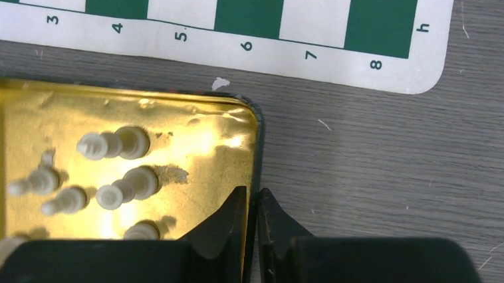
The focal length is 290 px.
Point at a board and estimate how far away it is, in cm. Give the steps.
Location: (366, 42)
Opposite edges: (46, 45), (446, 45)
Span in pixels = 446 - 46 = 400 px
Real span: about 22.8 cm
Distance = focal length * real span / span in pixels = 290 * 22.8 / 400 = 16.5 cm
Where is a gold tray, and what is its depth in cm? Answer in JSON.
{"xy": [37, 115], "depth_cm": 16.5}
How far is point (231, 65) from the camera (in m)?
0.163
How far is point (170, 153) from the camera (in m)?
0.166
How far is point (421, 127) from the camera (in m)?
0.167
